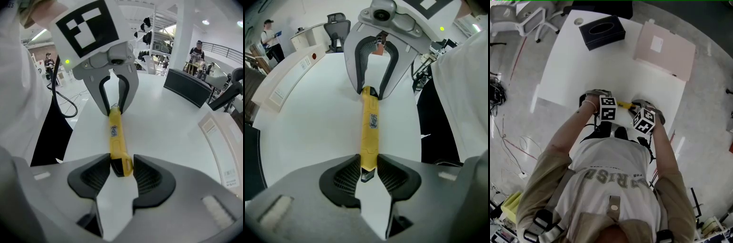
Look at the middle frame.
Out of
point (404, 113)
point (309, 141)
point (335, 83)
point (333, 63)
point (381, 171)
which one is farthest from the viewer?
point (333, 63)

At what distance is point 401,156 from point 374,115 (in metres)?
0.084

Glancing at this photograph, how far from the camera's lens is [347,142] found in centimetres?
11.5

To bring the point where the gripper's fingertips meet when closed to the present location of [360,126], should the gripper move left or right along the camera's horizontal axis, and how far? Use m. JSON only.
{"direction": "left", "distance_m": 0.020}

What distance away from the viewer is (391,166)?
0.231 ft

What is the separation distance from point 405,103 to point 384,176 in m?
0.147

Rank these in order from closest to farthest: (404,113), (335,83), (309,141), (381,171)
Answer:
(381,171)
(309,141)
(404,113)
(335,83)

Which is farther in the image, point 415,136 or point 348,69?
point 415,136

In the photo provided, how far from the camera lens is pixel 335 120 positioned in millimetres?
127

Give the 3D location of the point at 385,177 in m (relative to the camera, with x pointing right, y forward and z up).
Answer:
(0.025, 0.078, -0.073)

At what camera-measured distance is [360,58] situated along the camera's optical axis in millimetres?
86

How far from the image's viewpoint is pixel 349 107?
5.43 inches

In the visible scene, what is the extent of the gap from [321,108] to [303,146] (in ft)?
0.274

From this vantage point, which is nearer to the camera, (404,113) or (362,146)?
(362,146)

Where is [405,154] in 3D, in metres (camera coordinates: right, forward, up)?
(0.068, 0.111, -0.059)

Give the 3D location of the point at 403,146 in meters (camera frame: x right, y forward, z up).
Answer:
(0.065, 0.116, -0.046)

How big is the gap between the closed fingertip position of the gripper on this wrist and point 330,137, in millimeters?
75

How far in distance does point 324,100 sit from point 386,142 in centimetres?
15.4

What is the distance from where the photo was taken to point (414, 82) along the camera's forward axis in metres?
0.199

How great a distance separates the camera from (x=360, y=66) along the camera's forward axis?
91 millimetres

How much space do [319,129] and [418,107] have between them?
13.11 inches

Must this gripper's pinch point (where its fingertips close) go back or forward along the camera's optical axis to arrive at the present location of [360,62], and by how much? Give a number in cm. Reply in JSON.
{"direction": "back", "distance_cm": 2.2}

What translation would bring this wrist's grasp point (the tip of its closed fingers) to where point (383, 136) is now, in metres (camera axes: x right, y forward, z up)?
(0.021, 0.010, 0.024)

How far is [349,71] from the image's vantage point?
0.097 m

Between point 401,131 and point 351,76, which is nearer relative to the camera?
point 351,76

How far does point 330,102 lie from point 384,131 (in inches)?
4.91

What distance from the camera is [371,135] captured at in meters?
0.104
